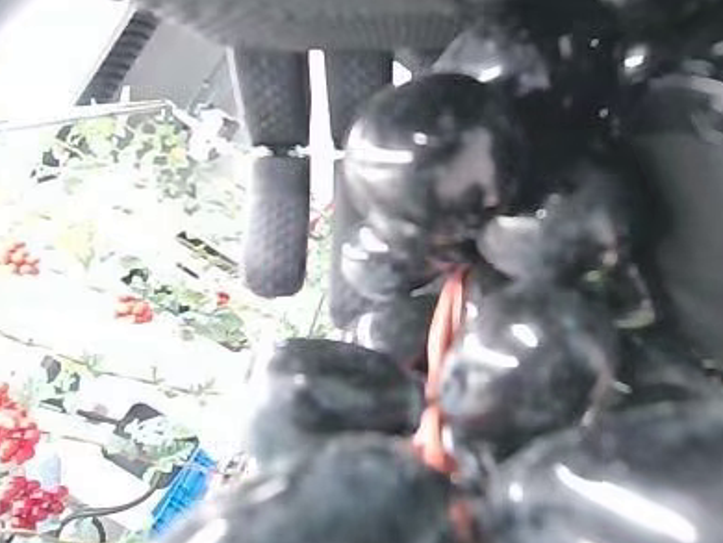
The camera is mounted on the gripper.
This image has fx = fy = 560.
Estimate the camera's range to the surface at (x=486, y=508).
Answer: 2.7 in
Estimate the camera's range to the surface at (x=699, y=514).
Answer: 2.1 in
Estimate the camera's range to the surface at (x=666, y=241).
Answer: 2.7 in
